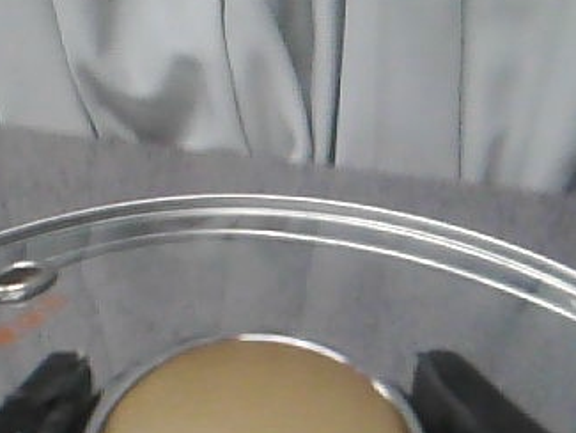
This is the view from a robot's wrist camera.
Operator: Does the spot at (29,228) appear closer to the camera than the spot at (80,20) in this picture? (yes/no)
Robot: Yes
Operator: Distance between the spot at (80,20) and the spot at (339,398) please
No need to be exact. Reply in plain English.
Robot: That's roughly 44 cm.
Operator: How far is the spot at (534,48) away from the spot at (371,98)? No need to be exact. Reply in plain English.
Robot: I'd say 9 cm.
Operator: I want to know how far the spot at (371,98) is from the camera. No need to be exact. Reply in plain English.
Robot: 51 cm.
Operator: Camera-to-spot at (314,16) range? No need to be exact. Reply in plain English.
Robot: Approximately 52 cm.
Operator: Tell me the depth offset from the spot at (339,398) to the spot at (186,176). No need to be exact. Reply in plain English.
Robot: It's 44 cm deeper.
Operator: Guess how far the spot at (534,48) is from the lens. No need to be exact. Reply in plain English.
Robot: 50 cm from the camera.
